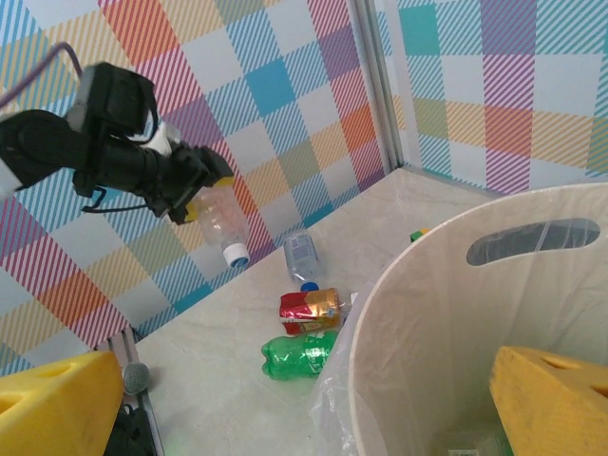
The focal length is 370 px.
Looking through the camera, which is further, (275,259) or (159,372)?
(275,259)

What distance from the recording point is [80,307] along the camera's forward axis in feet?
2.301

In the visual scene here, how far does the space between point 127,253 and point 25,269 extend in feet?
0.533

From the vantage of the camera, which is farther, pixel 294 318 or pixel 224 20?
pixel 224 20

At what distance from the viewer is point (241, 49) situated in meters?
0.680

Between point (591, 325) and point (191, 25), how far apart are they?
2.220ft

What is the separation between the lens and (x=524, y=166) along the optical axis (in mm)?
666

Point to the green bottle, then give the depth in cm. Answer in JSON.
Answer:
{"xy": [304, 353], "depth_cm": 50.9}

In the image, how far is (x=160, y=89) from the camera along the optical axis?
63.4cm

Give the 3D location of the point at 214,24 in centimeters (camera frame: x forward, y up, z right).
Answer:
(64.0, 35.5, -14.7)

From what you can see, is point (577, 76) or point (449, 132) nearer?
point (577, 76)

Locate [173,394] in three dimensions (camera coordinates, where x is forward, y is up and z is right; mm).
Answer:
(595, -265, -202)

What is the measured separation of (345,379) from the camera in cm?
19.0

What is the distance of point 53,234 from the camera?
632 millimetres

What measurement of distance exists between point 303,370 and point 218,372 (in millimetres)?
167

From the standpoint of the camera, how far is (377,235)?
73.9cm

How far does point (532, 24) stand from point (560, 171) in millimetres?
237

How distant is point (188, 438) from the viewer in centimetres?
52.5
